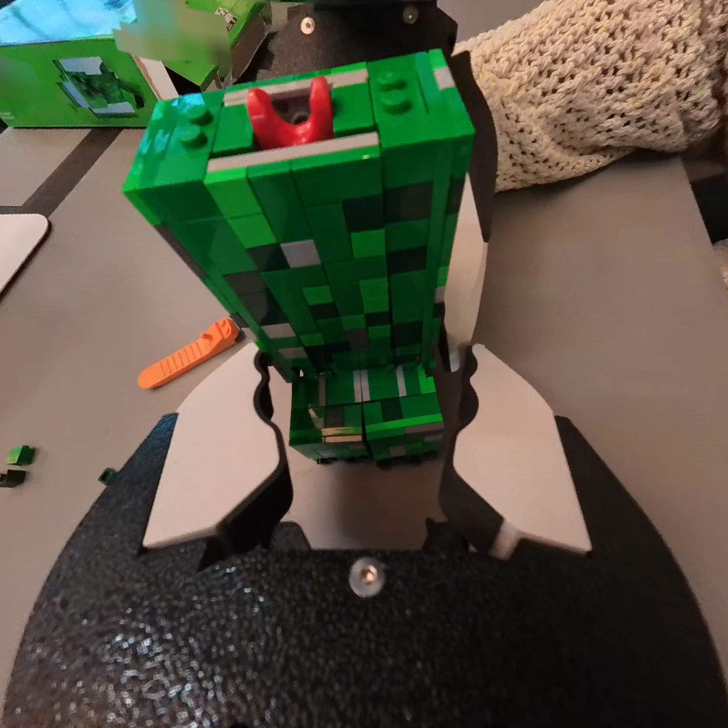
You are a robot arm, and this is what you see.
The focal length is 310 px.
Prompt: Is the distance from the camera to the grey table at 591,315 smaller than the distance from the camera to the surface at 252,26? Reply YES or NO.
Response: YES

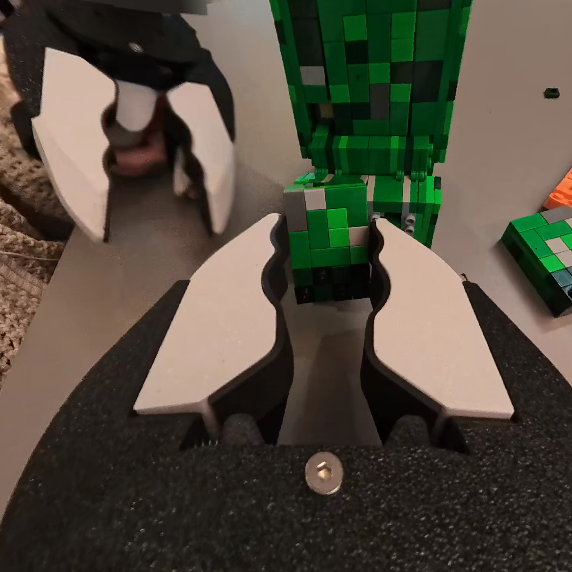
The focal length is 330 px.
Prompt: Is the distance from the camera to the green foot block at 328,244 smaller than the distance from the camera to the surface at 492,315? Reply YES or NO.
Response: NO

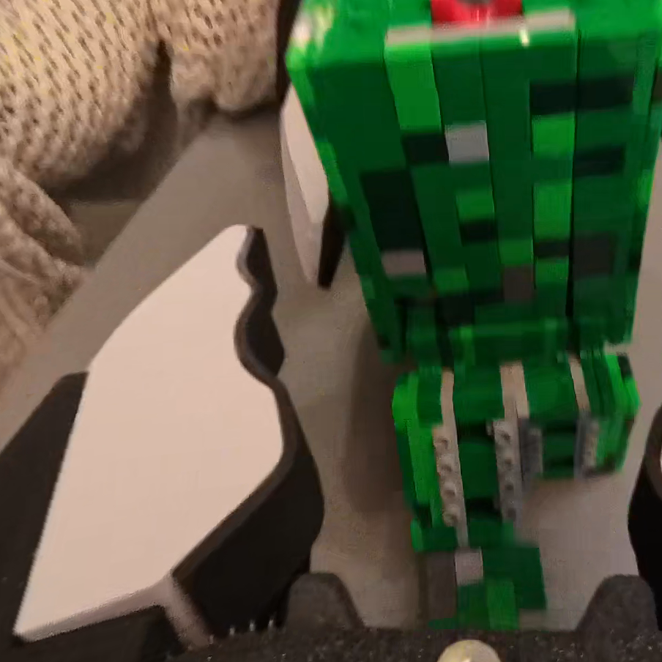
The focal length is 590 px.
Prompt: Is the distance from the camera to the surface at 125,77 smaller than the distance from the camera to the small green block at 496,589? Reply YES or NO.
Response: NO

